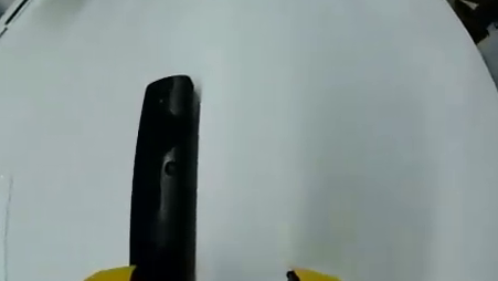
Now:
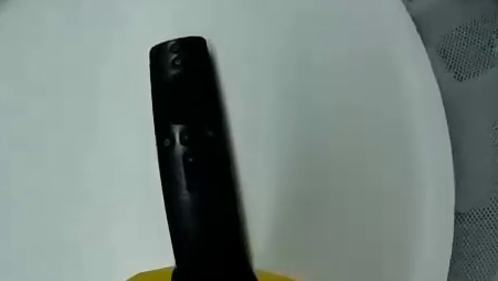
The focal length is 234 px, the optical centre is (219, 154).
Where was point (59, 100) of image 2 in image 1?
[257, 90]
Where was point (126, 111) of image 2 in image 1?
[348, 110]
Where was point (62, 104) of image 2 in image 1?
[265, 95]
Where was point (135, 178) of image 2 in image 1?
[368, 171]
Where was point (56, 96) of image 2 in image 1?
[252, 86]
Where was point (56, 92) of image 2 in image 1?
[251, 82]
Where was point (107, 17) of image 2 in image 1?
[287, 20]
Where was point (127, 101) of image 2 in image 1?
[346, 102]
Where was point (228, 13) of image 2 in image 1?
[391, 42]
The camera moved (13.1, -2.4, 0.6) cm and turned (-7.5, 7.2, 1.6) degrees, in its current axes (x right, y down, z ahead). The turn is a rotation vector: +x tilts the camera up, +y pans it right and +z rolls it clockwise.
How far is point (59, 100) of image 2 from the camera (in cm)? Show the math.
Same point in image 1: (257, 90)
Lens distortion: too large to triangulate
Estimated depth ~ 14.8 cm
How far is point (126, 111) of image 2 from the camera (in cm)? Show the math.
Same point in image 1: (348, 110)
Lens distortion: too large to triangulate
Estimated depth ~ 14.3 cm
